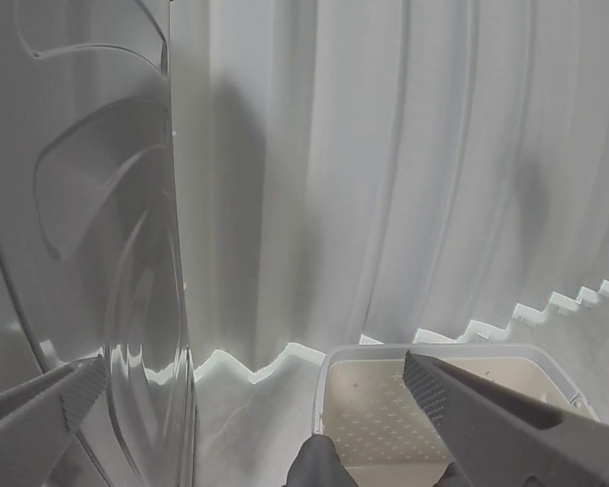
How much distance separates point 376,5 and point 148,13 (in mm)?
469

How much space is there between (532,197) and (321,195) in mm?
643

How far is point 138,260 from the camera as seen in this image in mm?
233

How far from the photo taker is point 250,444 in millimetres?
643

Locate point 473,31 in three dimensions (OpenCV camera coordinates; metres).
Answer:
(0.377, -0.428, 0.554)

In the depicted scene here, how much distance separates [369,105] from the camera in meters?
0.591

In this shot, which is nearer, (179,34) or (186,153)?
(179,34)

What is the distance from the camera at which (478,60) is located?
2.169 feet

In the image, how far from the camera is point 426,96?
64.0 centimetres

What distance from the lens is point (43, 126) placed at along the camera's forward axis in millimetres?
90

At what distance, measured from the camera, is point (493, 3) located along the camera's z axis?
1.922 ft

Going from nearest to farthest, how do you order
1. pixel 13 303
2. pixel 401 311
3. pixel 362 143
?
pixel 13 303 → pixel 362 143 → pixel 401 311

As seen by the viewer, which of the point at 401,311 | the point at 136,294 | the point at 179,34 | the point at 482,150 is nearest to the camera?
the point at 136,294

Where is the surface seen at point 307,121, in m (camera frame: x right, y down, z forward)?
(0.010, -0.249, 0.626)

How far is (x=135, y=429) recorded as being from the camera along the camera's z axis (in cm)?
20.4

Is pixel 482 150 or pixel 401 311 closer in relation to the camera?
pixel 482 150

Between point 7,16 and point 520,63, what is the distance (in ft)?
2.983

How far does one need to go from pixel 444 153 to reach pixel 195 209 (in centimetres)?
55.0

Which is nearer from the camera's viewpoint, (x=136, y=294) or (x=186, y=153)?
(x=136, y=294)

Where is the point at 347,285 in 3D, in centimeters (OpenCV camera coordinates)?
(10.3, 10.1, 76.9)

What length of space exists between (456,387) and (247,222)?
22.43 inches

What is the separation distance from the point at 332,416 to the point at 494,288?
2.404 feet

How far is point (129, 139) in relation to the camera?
202 mm
